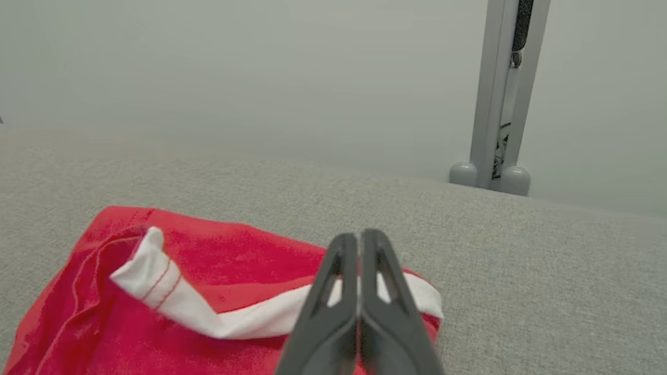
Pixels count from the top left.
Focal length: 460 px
Input: Is the spot at (334, 186) out past 20 in from the camera?
Output: No.
Input: Give me the depth of the spot at (218, 200). Use inches. Leave out the unit.
Output: 14.8
Input: Estimate, in the real 3D scene, the distance from the spot at (552, 58) to the spot at (334, 186). Use inches. Leave out the unit.
Output: 13.2
Input: what is distance between the spot at (473, 12) and the spot at (218, 200)
Use inches. Leave out the unit.
Output: 15.0
Input: So how far away from us is the spot at (646, 333) in this picture in inches? Leave out the unit.
Output: 9.2
Input: Find the distance between the spot at (170, 194) and the camera. Use inches. Leave out the unit.
Output: 15.5
Input: What distance separates the spot at (552, 58) from the camera in inches? Leave out the unit.
Output: 20.9
